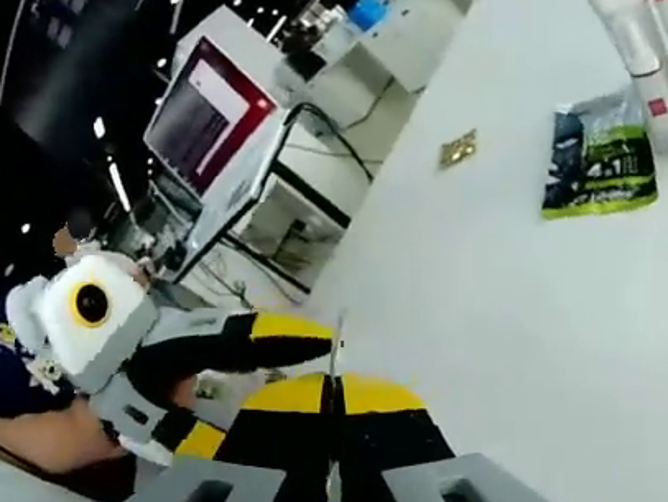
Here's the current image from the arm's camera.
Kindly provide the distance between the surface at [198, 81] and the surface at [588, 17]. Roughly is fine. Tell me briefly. Roughly 736mm.
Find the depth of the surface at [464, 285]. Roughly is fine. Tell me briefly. Around 309mm.
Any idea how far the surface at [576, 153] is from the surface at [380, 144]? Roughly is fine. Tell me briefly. Roughly 2694mm in a straight line.
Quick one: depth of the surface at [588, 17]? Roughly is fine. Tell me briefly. Roughly 345mm.
